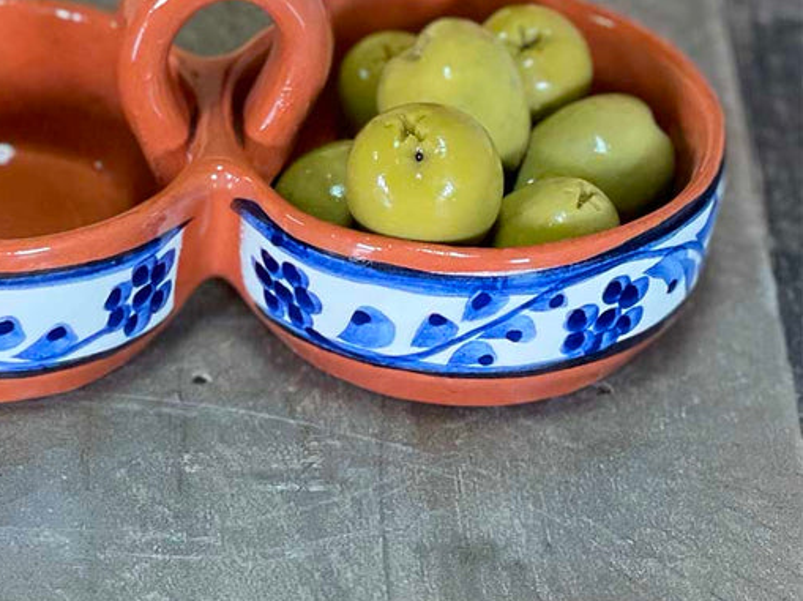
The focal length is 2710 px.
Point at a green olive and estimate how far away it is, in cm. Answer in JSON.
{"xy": [425, 175], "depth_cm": 44.0}
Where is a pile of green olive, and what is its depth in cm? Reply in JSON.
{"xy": [481, 136], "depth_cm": 44.7}
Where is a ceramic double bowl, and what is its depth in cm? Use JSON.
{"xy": [168, 190], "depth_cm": 44.8}
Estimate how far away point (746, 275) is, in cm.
49.9
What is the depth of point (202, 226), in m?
0.460
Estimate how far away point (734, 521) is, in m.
0.447
